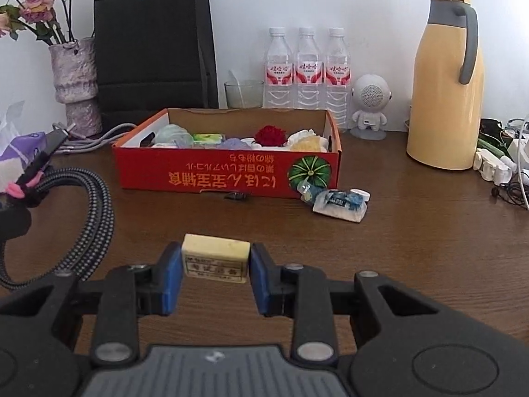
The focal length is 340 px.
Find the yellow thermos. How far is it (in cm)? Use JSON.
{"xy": [446, 86], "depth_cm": 46.2}
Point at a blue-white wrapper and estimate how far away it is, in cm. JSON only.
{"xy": [337, 202], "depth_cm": 41.2}
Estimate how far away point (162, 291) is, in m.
0.094
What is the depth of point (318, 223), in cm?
40.6
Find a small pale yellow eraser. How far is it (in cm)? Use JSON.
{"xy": [215, 253], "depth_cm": 13.2}
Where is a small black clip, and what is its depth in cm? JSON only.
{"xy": [238, 196], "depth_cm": 47.1}
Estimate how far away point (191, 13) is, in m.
0.622
